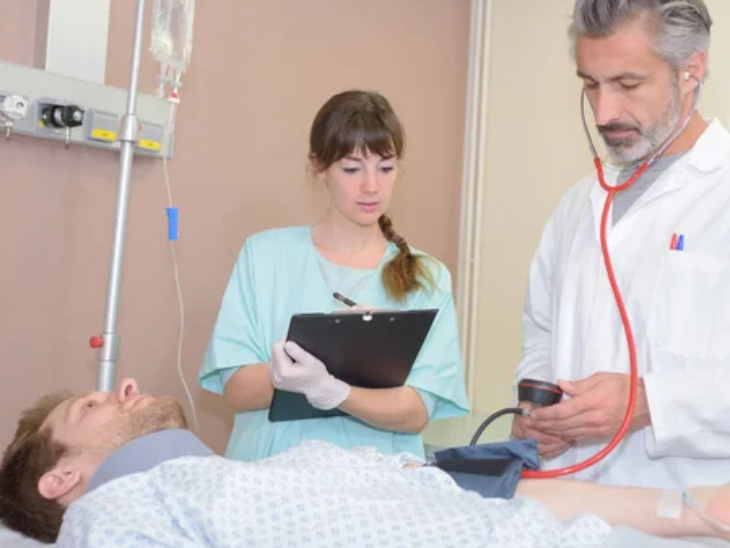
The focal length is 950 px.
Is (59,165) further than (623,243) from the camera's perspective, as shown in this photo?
Yes

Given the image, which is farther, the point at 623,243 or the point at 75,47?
the point at 75,47

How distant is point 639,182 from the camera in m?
1.68

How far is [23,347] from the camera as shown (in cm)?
212

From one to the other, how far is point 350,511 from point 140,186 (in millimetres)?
1354

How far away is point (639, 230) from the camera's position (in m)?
1.61

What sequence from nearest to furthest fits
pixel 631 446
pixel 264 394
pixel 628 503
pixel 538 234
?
pixel 628 503 → pixel 631 446 → pixel 264 394 → pixel 538 234

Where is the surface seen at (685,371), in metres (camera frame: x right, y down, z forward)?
(0.50, 0.15, 1.45)

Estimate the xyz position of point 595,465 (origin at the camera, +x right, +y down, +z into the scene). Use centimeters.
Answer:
(39, 33, 160)

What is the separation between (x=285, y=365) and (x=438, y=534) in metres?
0.55

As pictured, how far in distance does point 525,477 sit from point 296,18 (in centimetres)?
173

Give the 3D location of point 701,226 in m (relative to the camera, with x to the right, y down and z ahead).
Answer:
(0.55, -0.08, 1.53)

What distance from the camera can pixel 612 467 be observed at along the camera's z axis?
5.19 ft

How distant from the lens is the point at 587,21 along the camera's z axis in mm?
1525

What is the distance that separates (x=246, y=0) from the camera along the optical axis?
8.40 ft

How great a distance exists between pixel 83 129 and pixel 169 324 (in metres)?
0.54

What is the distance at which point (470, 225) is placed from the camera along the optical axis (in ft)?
11.1

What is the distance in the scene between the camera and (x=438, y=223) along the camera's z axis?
3322 millimetres

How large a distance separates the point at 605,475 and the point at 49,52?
1.44 meters

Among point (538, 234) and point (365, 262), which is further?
point (538, 234)

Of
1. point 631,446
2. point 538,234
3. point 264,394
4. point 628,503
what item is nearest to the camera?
point 628,503

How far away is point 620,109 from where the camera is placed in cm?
148

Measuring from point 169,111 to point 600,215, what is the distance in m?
1.08
